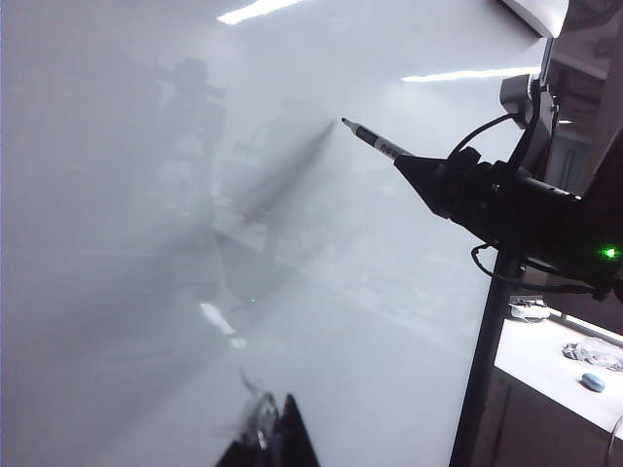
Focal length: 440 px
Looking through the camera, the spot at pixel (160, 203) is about 36.3 cm away.
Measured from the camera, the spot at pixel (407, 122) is 51.5 cm away.
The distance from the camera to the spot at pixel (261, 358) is 47.3 cm.
